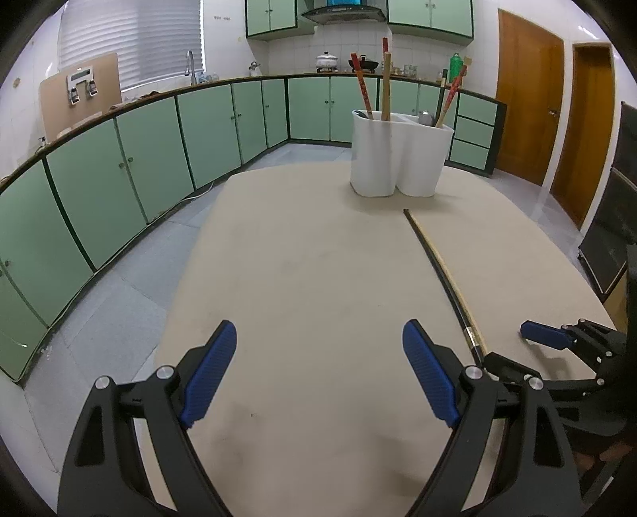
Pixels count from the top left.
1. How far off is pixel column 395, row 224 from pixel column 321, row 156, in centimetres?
approx 192.2 cm
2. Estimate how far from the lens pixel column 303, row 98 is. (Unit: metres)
The camera is 2.054 m from pixel column 303, row 98.
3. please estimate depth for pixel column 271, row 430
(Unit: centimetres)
It's 13.0 cm away.
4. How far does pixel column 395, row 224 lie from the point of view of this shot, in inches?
11.9 in.
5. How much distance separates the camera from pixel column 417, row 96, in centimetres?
It's 165.4 cm away.
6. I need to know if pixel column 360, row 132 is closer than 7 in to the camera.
No
